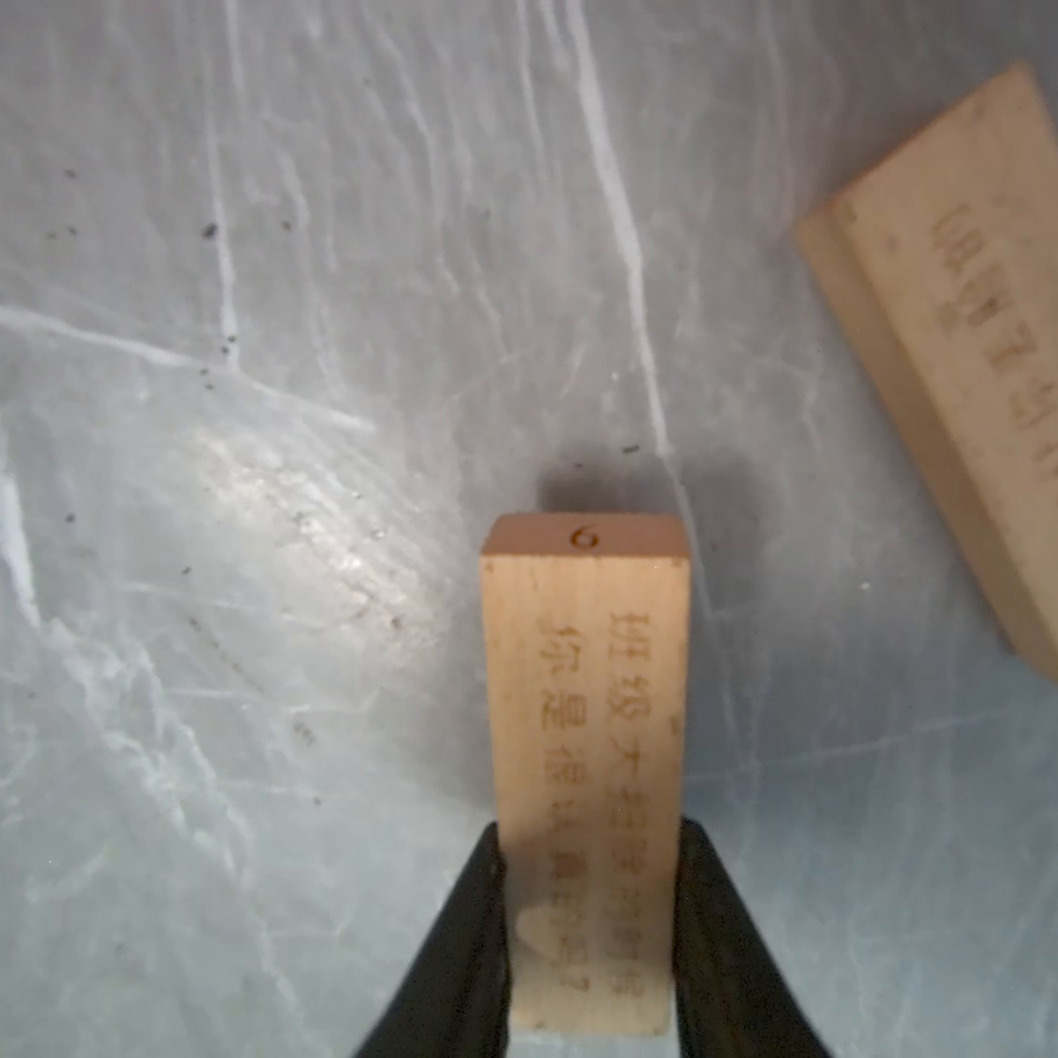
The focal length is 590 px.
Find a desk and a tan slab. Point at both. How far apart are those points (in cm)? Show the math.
Desk: at (132, 549), depth ≈ 9.2 cm
Tan slab: at (586, 697), depth ≈ 7.5 cm
Offset across the image ≈ 7.2 cm
Depth offset = 9.2 − 7.5 = 1.7 cm
Total distance = √(offset across the image² + depth offset²) = √(7.2² + 1.7²) = 7.4 cm
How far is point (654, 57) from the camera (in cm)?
7.6
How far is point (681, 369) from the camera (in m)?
0.086
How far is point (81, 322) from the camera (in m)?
0.084
